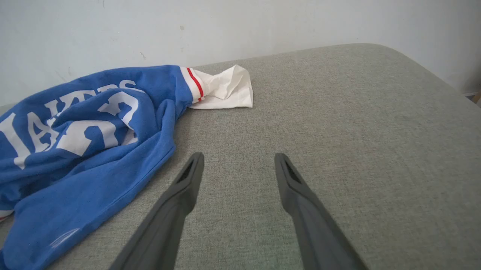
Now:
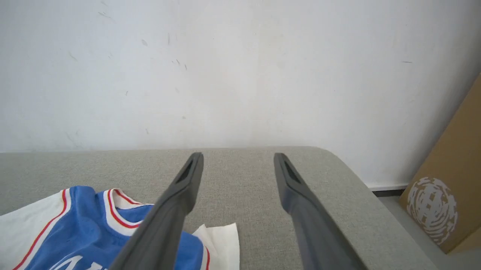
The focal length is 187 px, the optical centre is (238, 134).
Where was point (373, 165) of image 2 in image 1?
[436, 68]
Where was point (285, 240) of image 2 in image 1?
[345, 152]
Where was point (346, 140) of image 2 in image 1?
[405, 32]
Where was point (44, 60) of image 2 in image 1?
out of view
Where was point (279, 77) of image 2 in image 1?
out of view
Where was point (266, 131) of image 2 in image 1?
[293, 31]
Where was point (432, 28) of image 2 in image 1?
out of view
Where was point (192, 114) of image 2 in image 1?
[192, 20]
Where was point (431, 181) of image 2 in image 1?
out of view
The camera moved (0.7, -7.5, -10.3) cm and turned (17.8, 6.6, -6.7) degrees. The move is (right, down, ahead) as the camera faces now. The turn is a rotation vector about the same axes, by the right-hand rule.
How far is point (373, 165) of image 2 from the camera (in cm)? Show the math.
In image 1: (436, 68)
Lens distortion: too large to triangulate
Depth by eye ~ 72.4 cm
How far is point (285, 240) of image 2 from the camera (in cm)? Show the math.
In image 1: (345, 152)
Lens distortion: small
Corrected for the turn = (345, 152) rotated by (-17.8, -6.6, 6.7) degrees = (320, 224)
Disparity in x = 320 - 285 = 35 px
Pixels from centre = 320 - 238 = 82 px
Depth = (focal length * move right - pixels from centre * move ahead) / disparity = (187 * 0.7 - 82 * (-10.3)) / 35 = (130.9 - (-844.6)) / 35 = 975.5 / 35 = 27.9 cm
